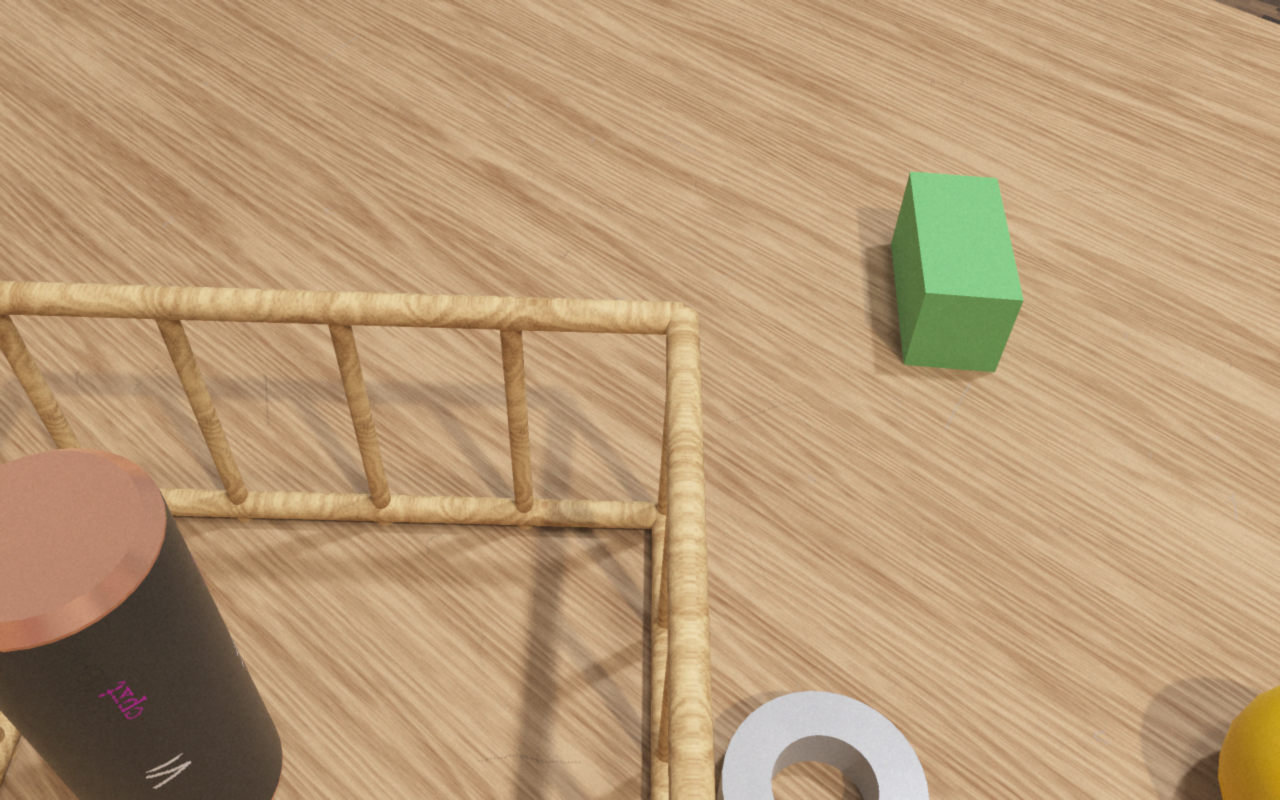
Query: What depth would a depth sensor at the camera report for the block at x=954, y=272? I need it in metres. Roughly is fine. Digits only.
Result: 0.45
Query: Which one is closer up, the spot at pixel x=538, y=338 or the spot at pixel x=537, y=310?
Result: spot at pixel x=537, y=310
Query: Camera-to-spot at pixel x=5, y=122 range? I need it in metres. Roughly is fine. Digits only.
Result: 0.56
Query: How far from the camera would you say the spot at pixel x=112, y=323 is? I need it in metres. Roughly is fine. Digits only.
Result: 0.47
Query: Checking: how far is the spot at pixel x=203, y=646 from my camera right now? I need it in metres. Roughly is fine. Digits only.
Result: 0.27
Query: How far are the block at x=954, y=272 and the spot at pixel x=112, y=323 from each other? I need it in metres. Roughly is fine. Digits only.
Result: 0.35
